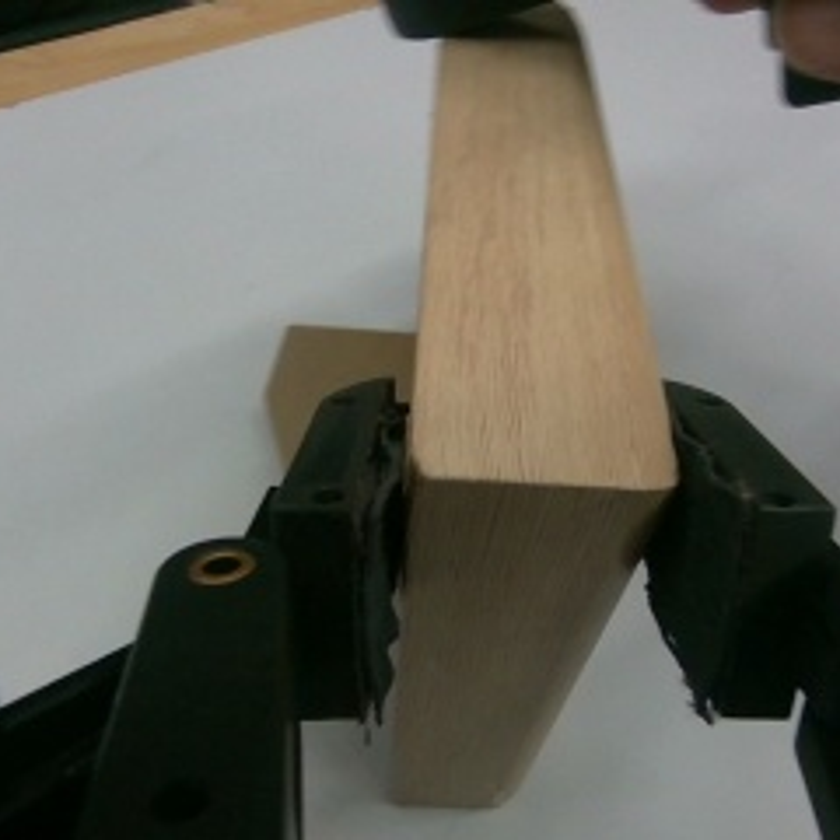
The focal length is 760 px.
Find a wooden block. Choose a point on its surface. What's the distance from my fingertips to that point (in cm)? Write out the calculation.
Where the fingertips would meet: at (512, 470), depth ≈ 11.4 cm
Wooden block: at (544, 453), depth ≈ 7.3 cm
Ahead = object depth − fingertip depth = 7.3 − 11.4 = -4.1 cm
Right of the fingertips ≈ 0.0 cm
Down from the fingertips ≈ -0.4 cm
Total distance = √(ahead² + right² + down²) = √((-4.1)² + 0.0² + (-0.4)²) = 4.1 cm
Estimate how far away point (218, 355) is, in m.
0.247
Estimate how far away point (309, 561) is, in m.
0.070
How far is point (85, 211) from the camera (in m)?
0.291
